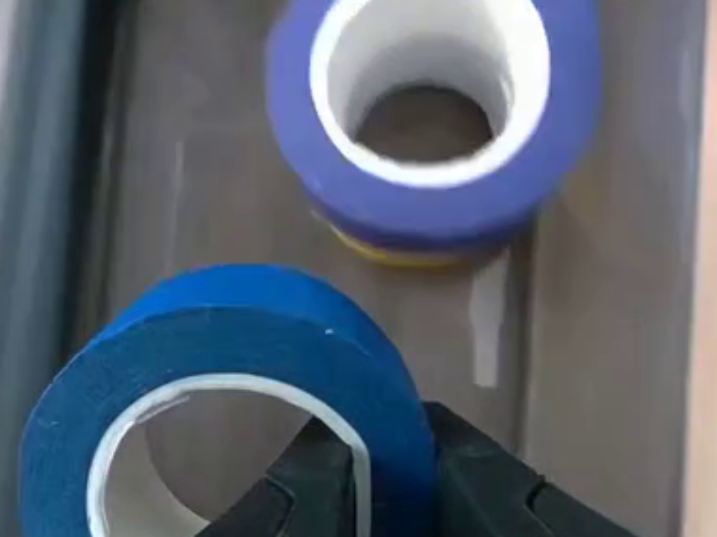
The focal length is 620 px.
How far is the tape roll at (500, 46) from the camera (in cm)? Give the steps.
Real size ≈ 5.6 cm
Edge pixels: (271, 121), (593, 121)
Size in pixels = 593 − 271 = 322 px
Distance from the camera = focal length × real size / size in pixels = 620 × 5.6 / 322 = 10.8 cm
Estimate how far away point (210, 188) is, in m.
0.171
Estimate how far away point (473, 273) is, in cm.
15.9
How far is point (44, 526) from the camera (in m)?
0.089
